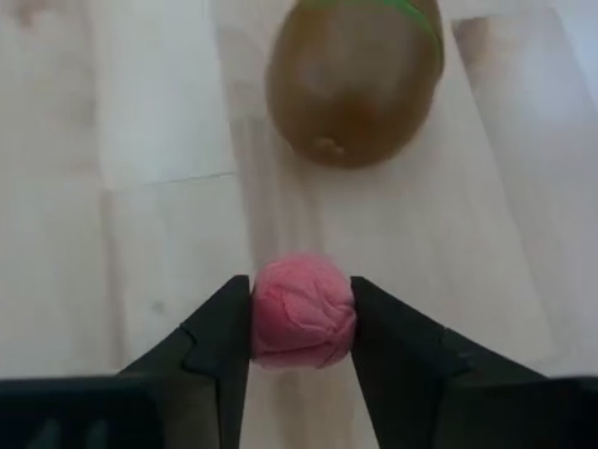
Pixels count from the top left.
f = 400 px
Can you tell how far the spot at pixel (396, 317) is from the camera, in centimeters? Looks like 8.1 centimeters.
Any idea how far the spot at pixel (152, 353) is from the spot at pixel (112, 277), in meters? Around 0.073 meters, point to point.
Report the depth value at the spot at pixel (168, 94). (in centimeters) Estimated at 14.8 centimeters.
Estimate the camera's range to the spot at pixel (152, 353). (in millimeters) Around 64 millimeters.
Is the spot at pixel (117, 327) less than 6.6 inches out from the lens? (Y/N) Y.
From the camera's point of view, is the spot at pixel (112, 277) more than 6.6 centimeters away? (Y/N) Y.
